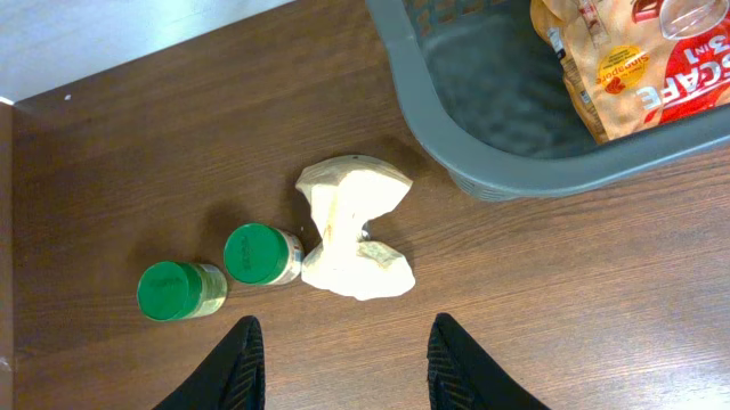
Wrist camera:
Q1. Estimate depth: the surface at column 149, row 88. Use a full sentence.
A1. The camera sees the surface at column 149, row 88 at a depth of 57.6cm.

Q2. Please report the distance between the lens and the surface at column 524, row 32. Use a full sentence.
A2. Relative to the camera, the surface at column 524, row 32 sits at a depth of 45.3cm.

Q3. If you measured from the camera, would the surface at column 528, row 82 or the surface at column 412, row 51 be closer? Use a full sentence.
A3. Of the surface at column 528, row 82 and the surface at column 412, row 51, the one in front from the camera's view is the surface at column 412, row 51.

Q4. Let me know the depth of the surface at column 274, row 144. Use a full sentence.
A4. From where the picture was taken, the surface at column 274, row 144 is about 51.4cm away.

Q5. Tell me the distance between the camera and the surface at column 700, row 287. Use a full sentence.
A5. The camera depth at the surface at column 700, row 287 is 38.5cm.

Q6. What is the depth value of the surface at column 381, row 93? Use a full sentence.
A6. The camera depth at the surface at column 381, row 93 is 49.7cm.

